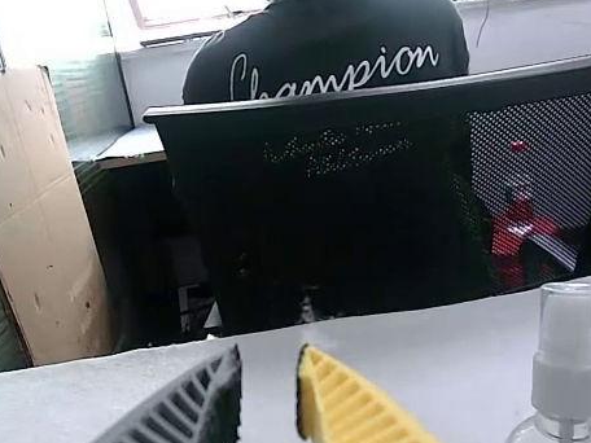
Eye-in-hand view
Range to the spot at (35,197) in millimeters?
Looks like 1072 mm.
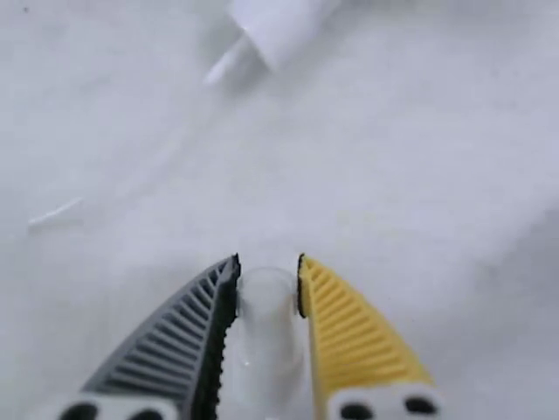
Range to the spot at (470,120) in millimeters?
Looks like 159 mm.
